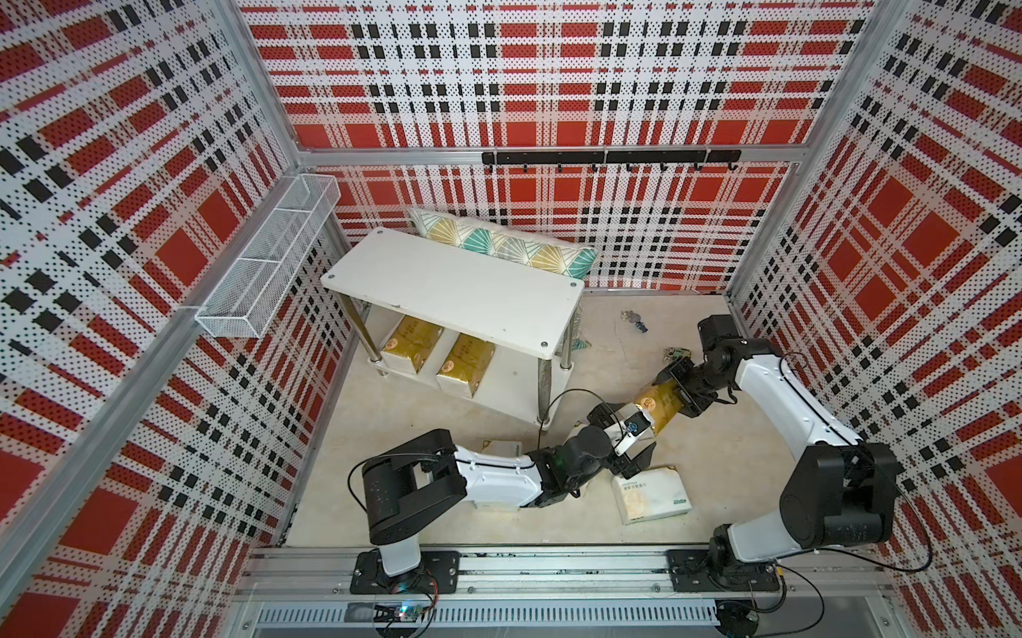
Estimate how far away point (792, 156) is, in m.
0.913
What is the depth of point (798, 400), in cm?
51.4
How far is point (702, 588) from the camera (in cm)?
73.0
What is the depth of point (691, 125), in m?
0.885
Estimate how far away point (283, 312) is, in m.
0.883
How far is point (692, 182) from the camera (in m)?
0.996
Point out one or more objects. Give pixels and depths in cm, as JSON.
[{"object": "geometric patterned pillow", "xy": [568, 260], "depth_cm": 78.3}, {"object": "white two-tier shelf", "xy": [498, 333], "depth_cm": 69.4}, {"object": "aluminium base rail", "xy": [373, 594], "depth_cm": 72.7}, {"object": "small green circuit board", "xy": [383, 612], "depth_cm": 73.3}, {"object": "white wire mesh basket", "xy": [244, 301], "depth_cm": 70.2}]
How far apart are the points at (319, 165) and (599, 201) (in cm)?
70.4
